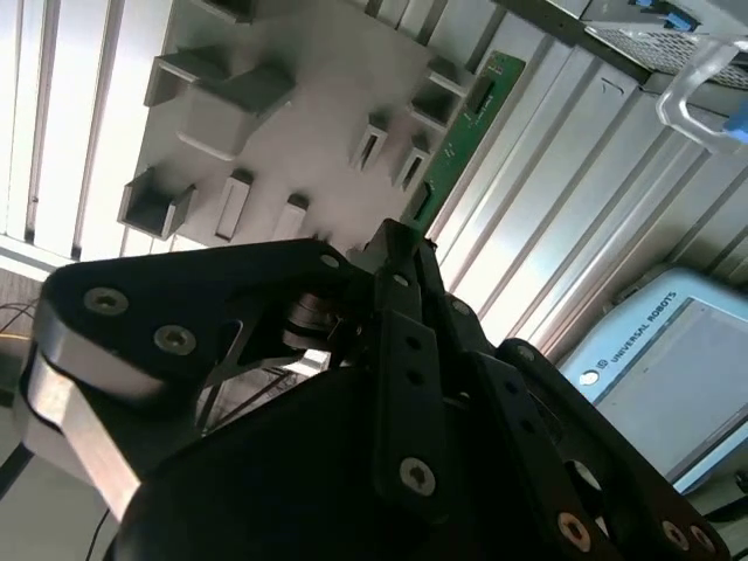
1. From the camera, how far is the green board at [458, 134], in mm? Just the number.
157
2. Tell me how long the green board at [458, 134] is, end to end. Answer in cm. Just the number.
6.2
